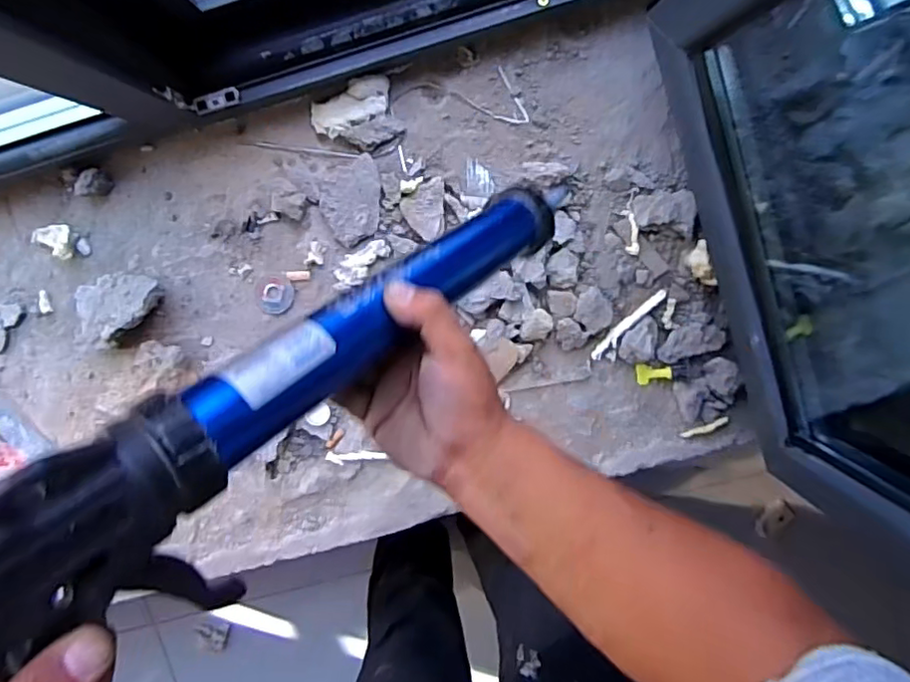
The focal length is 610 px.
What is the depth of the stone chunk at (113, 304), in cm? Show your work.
Endpoints: (74, 297), (163, 297)
True size ≈ 11.0 cm
Size in pixels = 163 − 74 = 89 px
Depth = focal length × true size / size in pixels = 610 × 11.0 / 89 = 75.4 cm
